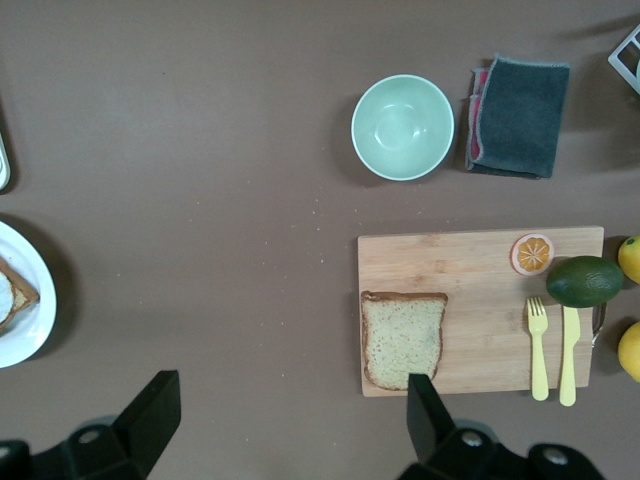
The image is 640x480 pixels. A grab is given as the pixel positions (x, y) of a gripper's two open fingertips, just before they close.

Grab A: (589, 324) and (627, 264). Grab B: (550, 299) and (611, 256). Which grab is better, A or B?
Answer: B

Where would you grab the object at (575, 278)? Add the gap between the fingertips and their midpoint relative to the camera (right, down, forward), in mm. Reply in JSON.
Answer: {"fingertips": [[560, 310], [600, 250]], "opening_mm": 89, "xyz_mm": [328, 50, 488]}

